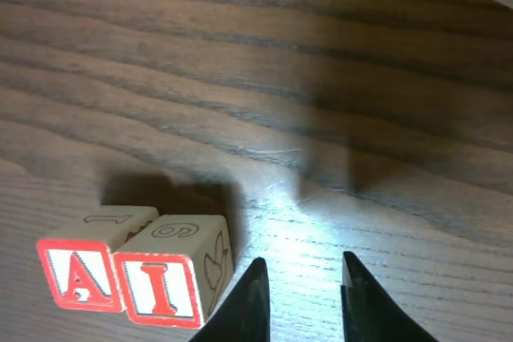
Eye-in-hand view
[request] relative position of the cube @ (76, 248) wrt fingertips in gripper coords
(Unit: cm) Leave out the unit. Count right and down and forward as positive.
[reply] (-7.6, -0.2, 1.2)
